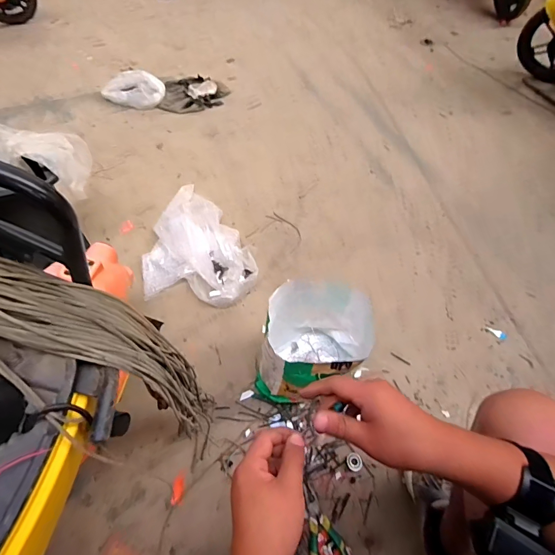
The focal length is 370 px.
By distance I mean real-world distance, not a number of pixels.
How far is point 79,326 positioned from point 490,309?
3.559 feet

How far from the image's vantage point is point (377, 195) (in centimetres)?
135.5

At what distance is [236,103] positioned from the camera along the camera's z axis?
5.690 ft

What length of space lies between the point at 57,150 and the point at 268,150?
78.0 cm

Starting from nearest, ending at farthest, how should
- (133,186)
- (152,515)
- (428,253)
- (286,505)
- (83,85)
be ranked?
(286,505), (152,515), (428,253), (133,186), (83,85)

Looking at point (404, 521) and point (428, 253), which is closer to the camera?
point (404, 521)

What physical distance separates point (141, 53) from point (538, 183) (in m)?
2.040

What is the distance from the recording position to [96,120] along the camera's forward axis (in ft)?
5.285

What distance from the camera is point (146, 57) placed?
77.90 inches

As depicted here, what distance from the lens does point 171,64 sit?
75.73 inches

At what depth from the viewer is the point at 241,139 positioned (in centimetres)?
155.4

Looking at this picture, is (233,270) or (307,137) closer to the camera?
(233,270)

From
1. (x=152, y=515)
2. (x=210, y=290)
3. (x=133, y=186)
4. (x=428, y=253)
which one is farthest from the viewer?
(x=133, y=186)

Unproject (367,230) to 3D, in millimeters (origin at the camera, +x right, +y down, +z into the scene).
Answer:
(303, -158, 1239)

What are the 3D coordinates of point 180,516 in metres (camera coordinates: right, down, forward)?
(-0.204, 0.504, 0.777)

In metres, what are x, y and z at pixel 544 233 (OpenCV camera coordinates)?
(0.925, -0.154, 1.278)

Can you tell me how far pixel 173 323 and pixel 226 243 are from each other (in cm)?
29.8

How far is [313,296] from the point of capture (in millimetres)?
855

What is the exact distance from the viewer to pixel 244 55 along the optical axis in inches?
80.37

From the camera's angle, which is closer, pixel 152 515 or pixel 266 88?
pixel 152 515

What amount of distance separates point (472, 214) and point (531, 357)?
53.7cm

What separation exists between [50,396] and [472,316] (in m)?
1.054

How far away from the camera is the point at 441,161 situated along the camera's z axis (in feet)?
4.878
